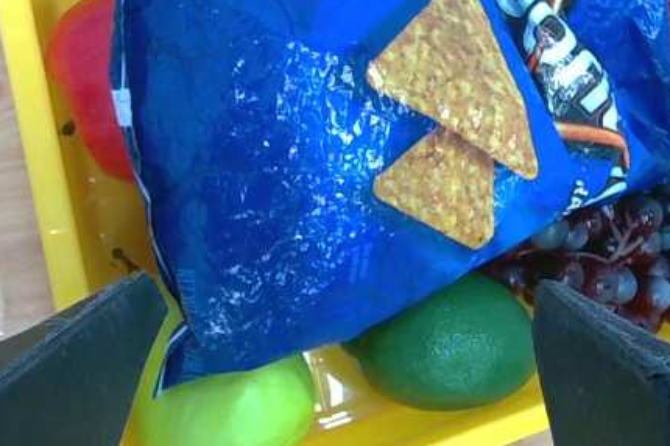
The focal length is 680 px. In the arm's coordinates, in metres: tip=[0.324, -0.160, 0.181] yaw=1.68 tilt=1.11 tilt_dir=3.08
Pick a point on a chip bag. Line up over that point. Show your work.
Chip bag: at (295, 145)
Spot straight below the gripper: (261, 308)
Error right in the picture ≈ 0.003 m
Error up in the picture ≈ 0.048 m
Picture right, in the arm's axes = (cos(yaw), sin(yaw)) = (cos(1.68), sin(1.68)) = (-0.109, 0.994)
Picture up, in the arm's axes = (-sin(yaw), cos(yaw)) = (-0.994, -0.109)
Move = error right × picture right + error up × picture up = 0.003 × (-0.109, 0.994) + 0.048 × (-0.994, -0.109) = (-0.048, -0.002) m
New position = tip + move = (0.324, -0.160) + (-0.048, -0.002) = (0.276, -0.162) m
Length of the move = √((-0.048)² + (-0.002)²) = 0.048 m
Lined up before moving (within 0.02 m)? 0.048 ≥ 0.02, so no
